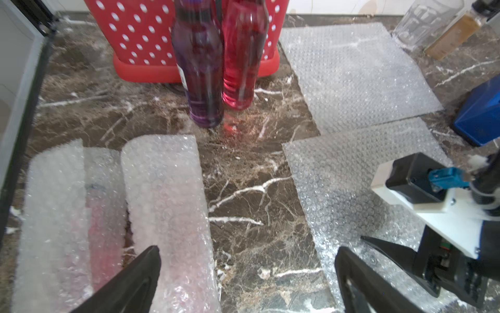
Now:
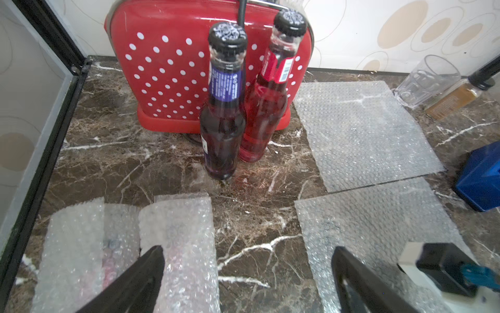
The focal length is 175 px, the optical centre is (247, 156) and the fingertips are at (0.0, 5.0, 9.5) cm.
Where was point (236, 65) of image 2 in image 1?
out of view
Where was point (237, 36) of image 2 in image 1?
out of view
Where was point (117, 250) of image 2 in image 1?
[102, 191]
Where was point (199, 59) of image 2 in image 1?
out of view
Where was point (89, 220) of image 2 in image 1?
[68, 160]
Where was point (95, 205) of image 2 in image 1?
[73, 146]
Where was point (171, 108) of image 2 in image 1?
[147, 51]
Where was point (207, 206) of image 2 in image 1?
[191, 142]
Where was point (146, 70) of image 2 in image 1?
out of view
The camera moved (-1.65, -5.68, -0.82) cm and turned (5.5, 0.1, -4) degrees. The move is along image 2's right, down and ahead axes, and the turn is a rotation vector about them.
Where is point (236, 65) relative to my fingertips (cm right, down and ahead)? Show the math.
Same point in image 1: out of view, so can't triangulate
Depth: about 12.9 cm
Right of the camera: about -0.9 cm
Down from the camera: about -6.3 cm
From the fingertips = (right, down, depth) - fingertips = (-0.9, -6.3, 12.9) - (0.0, 5.0, 9.5) = (-0.9, -11.3, 3.4) cm
Between the fingers? no
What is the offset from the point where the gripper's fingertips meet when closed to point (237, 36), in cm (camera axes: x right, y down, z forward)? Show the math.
Same point in image 1: out of view, so can't triangulate
Depth: about 11.9 cm
Right of the camera: about -0.7 cm
Down from the camera: about -7.6 cm
From the fingertips = (right, down, depth) - fingertips = (-0.7, -7.6, 11.9) - (0.0, 5.0, 9.5) = (-0.7, -12.6, 2.4) cm
Between the fingers? no
